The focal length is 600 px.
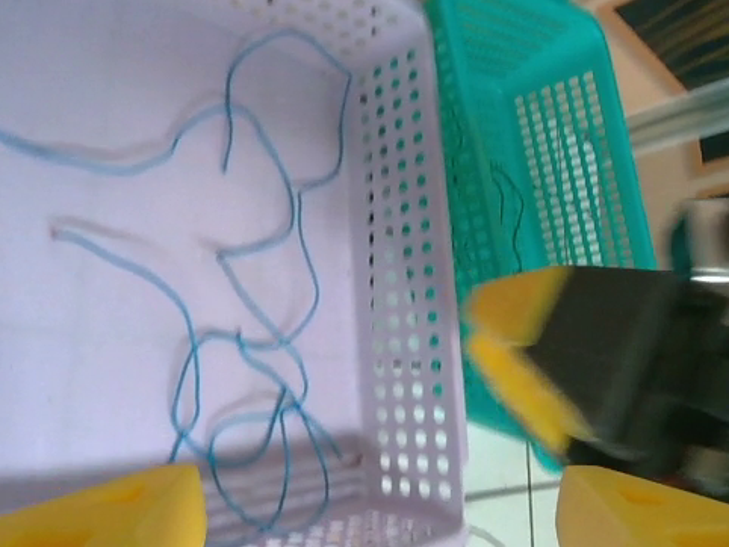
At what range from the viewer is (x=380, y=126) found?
41.2 centimetres

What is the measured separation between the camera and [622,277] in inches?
7.83

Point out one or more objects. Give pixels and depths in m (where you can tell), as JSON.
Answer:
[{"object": "thin dark strand", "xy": [502, 204]}, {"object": "lavender basket", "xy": [413, 363], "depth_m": 0.376}, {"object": "blue cables", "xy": [257, 251]}]

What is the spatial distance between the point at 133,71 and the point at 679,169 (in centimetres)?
65.7

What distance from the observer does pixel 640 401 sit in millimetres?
187

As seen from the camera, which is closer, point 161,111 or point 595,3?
point 161,111

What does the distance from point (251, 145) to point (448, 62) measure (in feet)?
0.44

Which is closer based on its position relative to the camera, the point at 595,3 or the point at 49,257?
the point at 49,257

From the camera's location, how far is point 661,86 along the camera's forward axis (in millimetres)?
690

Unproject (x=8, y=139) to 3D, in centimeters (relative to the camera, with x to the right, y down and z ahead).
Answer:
(-16.5, -6.2, 27.7)

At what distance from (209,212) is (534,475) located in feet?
1.25

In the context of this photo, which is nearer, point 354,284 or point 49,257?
point 49,257

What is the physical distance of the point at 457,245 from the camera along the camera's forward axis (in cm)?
39.7

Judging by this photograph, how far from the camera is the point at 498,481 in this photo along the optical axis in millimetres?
501

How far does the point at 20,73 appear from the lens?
286 mm

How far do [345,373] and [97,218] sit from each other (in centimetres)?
18.2

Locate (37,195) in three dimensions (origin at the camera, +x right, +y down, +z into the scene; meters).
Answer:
(-0.154, -0.037, 0.282)

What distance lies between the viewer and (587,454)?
0.23 metres
